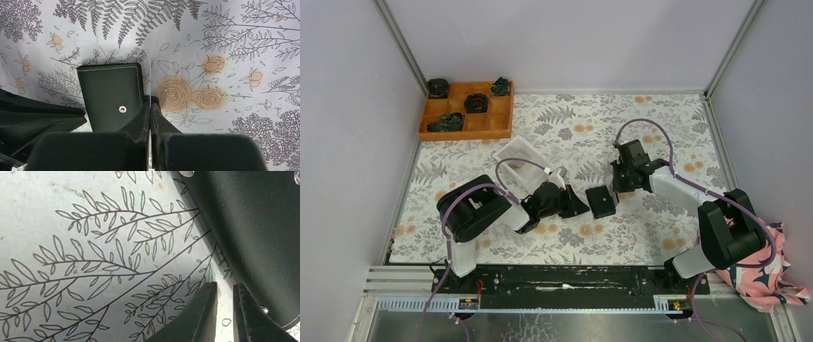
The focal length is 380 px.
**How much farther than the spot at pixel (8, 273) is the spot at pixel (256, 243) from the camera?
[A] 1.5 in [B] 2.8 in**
A

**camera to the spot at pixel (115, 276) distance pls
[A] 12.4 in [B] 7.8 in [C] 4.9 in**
C

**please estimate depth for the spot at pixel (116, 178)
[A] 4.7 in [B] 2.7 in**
A

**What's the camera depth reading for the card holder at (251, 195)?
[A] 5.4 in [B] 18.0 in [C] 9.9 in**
A

